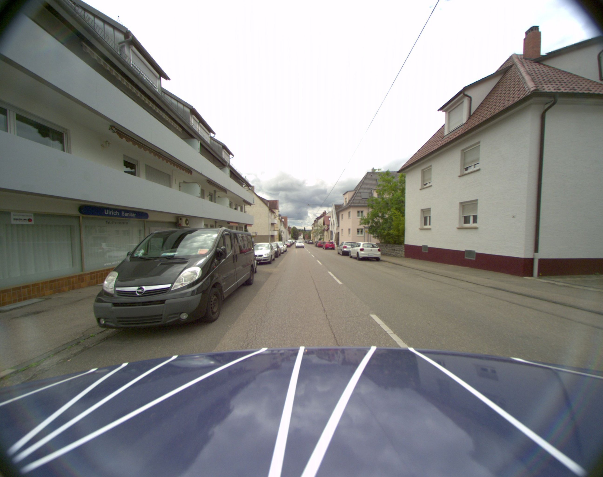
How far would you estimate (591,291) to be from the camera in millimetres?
6714

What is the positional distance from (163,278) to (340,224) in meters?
42.1

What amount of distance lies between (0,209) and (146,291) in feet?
18.1

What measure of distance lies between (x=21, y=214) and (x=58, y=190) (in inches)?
61.9

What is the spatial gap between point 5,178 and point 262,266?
1062cm

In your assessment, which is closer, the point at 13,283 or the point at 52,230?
the point at 13,283

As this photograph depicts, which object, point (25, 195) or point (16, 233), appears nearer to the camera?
point (25, 195)

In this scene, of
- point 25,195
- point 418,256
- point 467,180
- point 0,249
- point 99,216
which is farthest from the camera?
point 418,256

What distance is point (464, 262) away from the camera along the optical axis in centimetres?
1148

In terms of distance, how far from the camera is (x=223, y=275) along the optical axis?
16.3ft

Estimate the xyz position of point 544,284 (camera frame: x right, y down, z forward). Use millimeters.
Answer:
(8972, 1604, 7875)

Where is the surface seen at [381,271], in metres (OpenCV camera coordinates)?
(4.24, 1.66, 11.33)

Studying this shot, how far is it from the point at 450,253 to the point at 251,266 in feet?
38.4

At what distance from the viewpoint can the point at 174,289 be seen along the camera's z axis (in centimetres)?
355

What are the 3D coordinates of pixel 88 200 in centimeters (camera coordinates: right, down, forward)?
(-614, -116, 605)

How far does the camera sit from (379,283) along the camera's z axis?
8117mm

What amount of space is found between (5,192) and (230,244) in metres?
4.48

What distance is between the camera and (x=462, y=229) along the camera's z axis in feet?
38.7

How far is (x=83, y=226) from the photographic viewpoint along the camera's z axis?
7.31 metres

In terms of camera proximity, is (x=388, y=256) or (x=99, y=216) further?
(x=388, y=256)

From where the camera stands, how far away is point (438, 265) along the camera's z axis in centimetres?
1345

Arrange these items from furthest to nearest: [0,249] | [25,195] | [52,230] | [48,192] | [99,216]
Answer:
[99,216], [52,230], [0,249], [48,192], [25,195]

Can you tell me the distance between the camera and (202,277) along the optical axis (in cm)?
384
